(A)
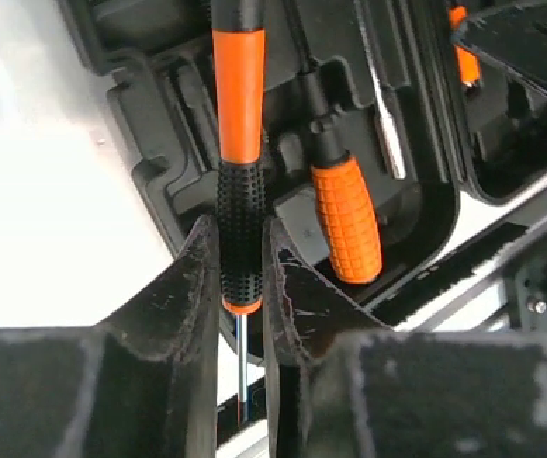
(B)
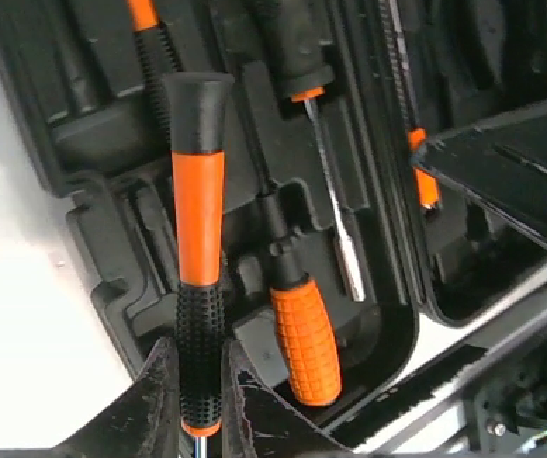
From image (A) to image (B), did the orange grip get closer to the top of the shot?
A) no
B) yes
A
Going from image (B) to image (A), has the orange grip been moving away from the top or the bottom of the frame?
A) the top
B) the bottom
B
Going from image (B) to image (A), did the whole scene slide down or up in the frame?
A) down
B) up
B
